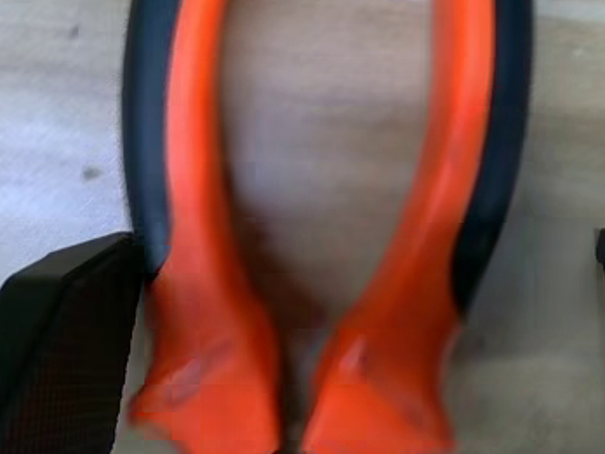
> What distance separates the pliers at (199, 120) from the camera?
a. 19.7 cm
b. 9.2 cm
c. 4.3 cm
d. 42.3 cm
b
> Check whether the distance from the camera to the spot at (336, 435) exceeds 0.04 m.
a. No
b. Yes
b
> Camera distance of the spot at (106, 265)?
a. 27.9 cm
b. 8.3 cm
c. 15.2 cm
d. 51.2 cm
b
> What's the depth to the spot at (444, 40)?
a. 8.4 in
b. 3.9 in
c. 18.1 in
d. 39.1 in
b
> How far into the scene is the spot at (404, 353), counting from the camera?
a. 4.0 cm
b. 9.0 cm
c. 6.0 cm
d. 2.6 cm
b
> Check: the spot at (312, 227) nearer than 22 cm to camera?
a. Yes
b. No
a
